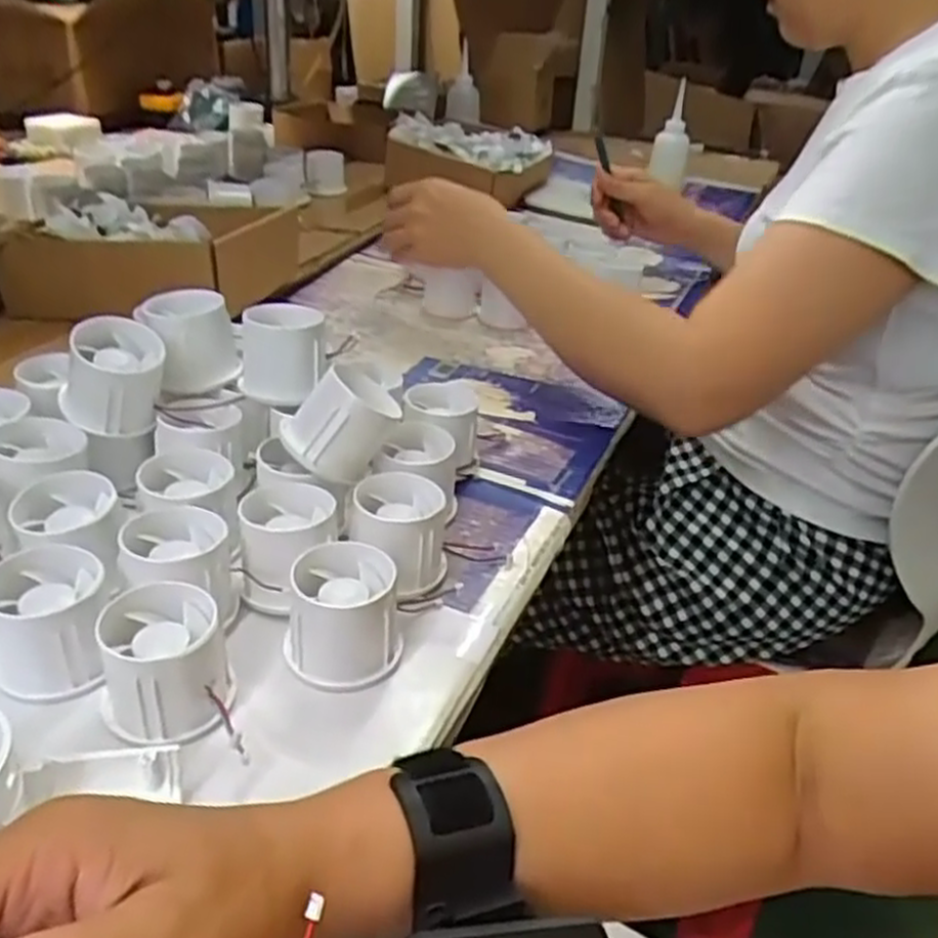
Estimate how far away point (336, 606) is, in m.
0.38
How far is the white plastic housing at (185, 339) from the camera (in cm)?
53.3
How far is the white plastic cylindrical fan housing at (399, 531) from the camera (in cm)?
46.9
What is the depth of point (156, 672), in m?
0.35
